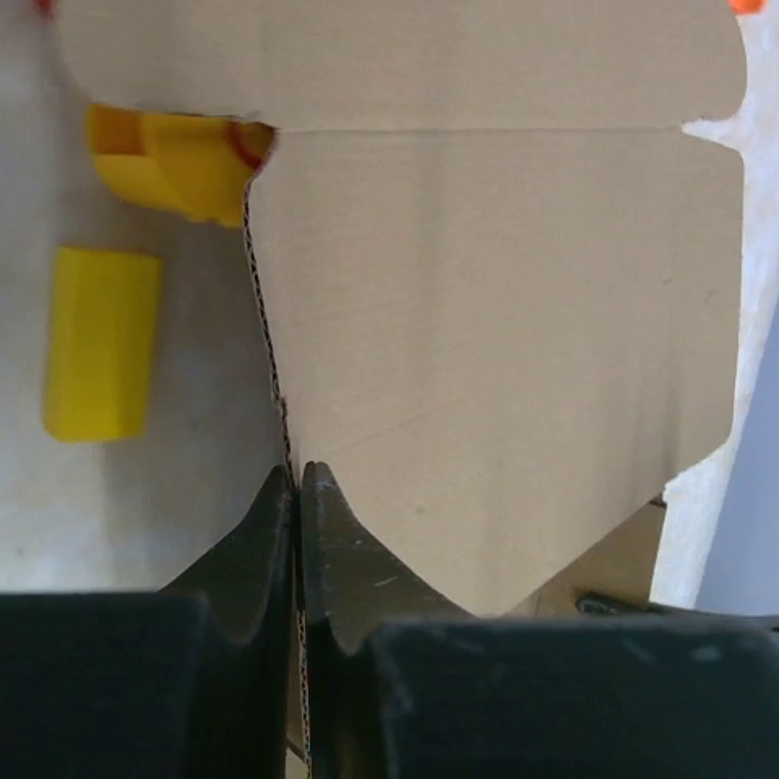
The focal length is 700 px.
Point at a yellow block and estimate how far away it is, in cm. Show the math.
Pixel: (106, 288)
Endpoints: (92, 441), (110, 252)
Size in the image = √((110 - 92)² + (441 - 252)²) = 190 px
Real size ≈ 5.0 cm
Distance from the camera = focal length · real size / size in the image = 700 · 5.0 / 190 = 18.4 cm
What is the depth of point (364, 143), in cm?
18.4
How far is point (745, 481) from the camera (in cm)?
73.5
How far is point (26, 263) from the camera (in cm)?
17.5
